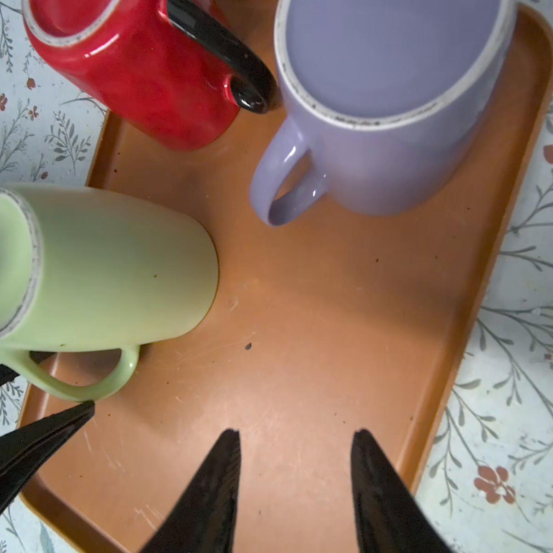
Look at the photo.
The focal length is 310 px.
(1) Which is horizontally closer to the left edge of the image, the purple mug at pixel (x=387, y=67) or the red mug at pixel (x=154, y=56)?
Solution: The red mug
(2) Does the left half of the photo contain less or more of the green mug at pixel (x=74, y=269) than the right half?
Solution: More
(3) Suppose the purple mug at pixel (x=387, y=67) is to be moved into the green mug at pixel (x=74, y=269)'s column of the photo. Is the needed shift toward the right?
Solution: No
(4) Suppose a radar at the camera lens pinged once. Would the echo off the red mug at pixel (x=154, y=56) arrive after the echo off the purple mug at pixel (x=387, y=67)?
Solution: Yes
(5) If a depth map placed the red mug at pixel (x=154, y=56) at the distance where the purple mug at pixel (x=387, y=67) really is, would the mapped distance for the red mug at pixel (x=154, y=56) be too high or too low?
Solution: Too low
